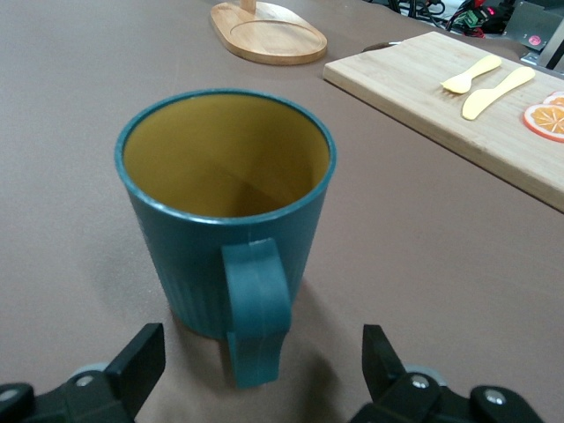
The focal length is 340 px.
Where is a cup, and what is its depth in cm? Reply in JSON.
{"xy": [226, 169], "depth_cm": 18.0}
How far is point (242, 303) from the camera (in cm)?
10.3
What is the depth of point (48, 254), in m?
0.198
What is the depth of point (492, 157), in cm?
29.2
